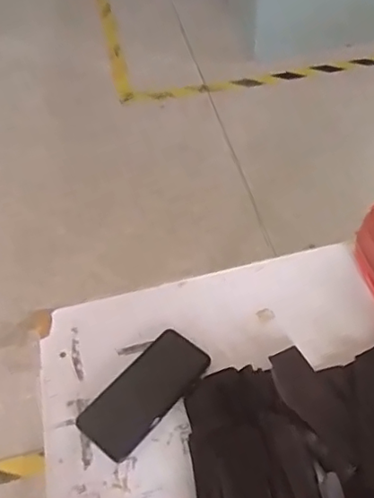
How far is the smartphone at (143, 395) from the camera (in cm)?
70.6
